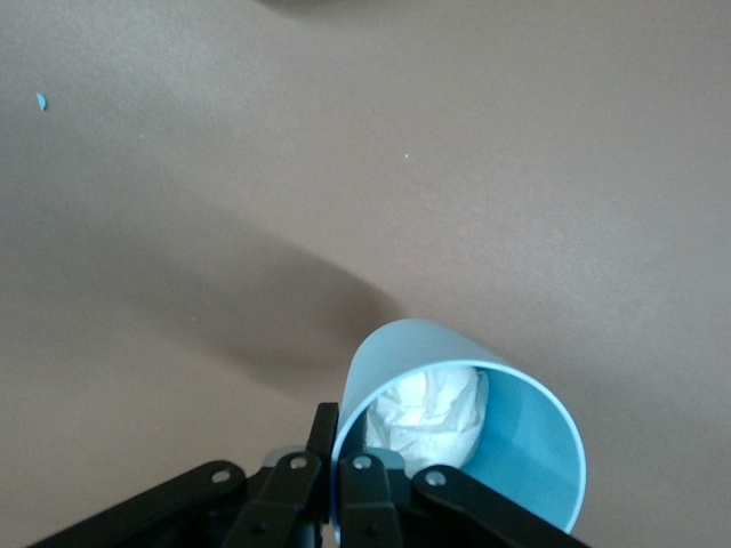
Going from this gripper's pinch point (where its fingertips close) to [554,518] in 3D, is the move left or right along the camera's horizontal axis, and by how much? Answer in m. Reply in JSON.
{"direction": "right", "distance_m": 0.067}

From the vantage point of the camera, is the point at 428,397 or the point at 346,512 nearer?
the point at 346,512

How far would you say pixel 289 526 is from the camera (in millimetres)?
87

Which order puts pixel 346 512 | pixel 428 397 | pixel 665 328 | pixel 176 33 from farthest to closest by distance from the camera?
pixel 665 328, pixel 176 33, pixel 428 397, pixel 346 512

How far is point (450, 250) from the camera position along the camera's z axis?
24.3 cm

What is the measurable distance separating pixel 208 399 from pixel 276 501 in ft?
0.562

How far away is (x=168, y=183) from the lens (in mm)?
227

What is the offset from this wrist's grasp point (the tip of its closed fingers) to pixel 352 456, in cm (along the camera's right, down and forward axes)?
(0.6, -1.3, -4.2)

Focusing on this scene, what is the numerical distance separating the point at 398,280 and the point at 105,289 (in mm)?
157

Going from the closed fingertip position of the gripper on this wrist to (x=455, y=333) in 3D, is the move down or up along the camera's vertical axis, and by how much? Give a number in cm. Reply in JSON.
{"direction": "up", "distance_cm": 3.6}

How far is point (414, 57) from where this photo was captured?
0.734 feet

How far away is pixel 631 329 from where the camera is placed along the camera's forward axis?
0.847 ft

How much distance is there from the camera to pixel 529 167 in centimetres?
23.7

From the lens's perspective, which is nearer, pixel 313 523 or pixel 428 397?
pixel 313 523

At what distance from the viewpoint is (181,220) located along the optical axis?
9.10 inches

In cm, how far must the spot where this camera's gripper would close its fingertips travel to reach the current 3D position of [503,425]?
6.4

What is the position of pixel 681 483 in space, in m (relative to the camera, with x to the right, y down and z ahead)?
(0.198, 0.130, 0.279)

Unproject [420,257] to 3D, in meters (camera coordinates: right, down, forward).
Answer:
(0.028, -0.012, 0.243)

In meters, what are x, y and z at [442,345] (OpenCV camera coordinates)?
(0.027, 0.024, 0.161)

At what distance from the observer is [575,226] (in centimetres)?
24.5

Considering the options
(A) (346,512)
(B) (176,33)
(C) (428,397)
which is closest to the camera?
(A) (346,512)

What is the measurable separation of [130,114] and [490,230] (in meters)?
0.195

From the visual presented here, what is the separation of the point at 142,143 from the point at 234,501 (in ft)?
0.616

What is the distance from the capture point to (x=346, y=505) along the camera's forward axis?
9.4 centimetres

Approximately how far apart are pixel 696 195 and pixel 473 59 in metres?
0.147

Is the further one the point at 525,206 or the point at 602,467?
the point at 602,467

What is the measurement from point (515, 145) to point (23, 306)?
0.276 m
